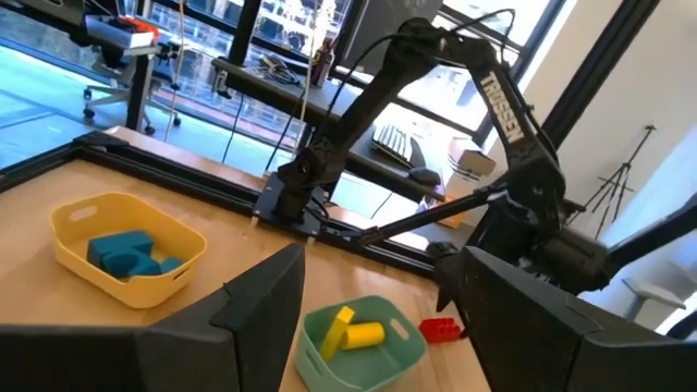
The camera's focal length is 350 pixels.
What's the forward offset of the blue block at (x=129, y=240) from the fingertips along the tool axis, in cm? 28.5 cm
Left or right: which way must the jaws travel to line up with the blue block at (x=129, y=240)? left
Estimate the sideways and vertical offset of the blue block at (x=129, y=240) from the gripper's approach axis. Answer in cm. 28.2 cm to the left; 13.7 cm down
